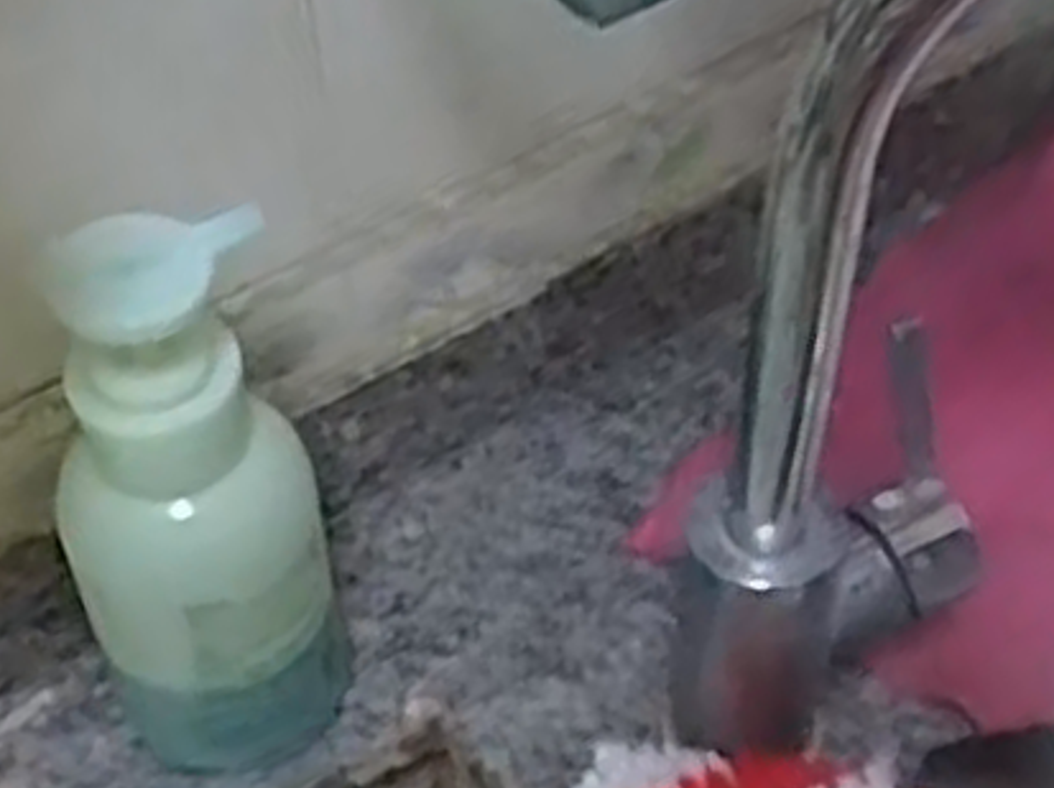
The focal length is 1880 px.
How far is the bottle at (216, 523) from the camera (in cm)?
54.7
